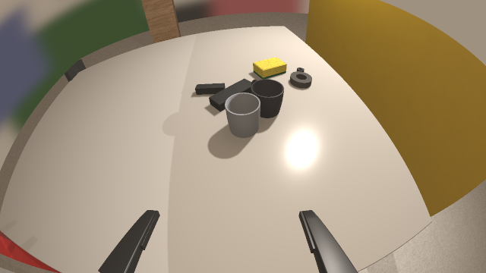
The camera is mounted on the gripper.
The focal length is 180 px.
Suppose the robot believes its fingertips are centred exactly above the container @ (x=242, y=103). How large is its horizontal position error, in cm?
23.9
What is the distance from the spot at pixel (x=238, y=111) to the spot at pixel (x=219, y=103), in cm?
5.3
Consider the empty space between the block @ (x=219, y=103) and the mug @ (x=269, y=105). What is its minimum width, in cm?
1.0
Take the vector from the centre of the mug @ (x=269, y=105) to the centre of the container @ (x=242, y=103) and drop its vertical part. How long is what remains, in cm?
7.7
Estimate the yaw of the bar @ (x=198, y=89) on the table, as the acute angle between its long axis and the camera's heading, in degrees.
83
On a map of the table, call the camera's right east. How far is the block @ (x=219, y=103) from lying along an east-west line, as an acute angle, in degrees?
42
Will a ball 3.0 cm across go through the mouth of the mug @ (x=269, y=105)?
Yes
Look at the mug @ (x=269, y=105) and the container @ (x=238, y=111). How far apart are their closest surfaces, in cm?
0.7
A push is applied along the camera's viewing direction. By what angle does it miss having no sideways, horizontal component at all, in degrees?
40
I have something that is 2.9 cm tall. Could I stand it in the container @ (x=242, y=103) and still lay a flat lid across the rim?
Yes
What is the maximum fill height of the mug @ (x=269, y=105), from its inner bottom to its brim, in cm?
6.0
